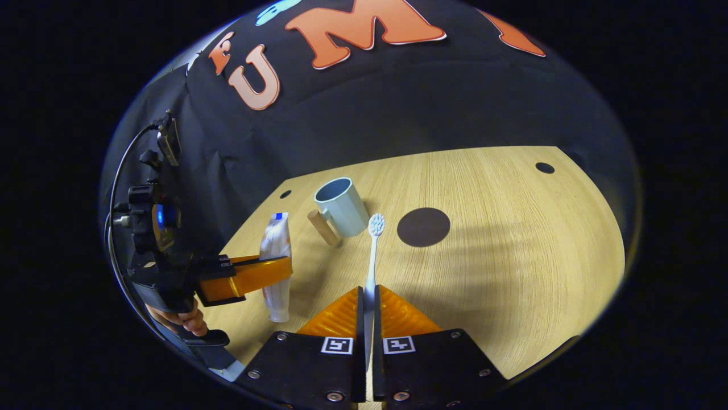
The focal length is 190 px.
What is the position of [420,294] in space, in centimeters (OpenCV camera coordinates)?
(7.3, 12.8, 21.1)

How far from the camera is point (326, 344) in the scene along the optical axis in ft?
0.20

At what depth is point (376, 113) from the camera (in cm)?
40.9

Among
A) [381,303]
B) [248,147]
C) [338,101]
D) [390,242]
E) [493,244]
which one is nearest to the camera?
[381,303]

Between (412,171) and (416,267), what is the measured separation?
0.29m

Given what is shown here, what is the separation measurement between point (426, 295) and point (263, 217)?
0.58 metres

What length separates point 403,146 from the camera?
482mm

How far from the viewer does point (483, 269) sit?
0.654 feet

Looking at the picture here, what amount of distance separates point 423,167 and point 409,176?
0.172ft

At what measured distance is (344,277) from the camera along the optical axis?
0.28 m

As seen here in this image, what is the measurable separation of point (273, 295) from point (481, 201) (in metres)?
0.38

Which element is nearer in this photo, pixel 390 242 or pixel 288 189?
pixel 390 242

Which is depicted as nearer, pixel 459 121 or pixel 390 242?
pixel 390 242

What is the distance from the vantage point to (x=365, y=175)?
1.679 feet

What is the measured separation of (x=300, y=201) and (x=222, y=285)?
16.94 inches

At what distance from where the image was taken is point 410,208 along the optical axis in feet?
1.13

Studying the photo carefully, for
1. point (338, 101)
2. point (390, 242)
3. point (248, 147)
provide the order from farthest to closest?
1. point (248, 147)
2. point (338, 101)
3. point (390, 242)

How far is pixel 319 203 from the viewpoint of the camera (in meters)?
0.30

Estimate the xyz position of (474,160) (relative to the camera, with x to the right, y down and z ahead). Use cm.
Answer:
(27.2, -13.9, 38.5)

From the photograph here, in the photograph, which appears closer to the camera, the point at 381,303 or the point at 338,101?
the point at 381,303

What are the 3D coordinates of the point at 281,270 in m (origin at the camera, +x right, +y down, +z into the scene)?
(-0.106, 0.087, 0.198)

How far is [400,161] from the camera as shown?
50.0cm

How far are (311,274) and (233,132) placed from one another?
2.605 ft
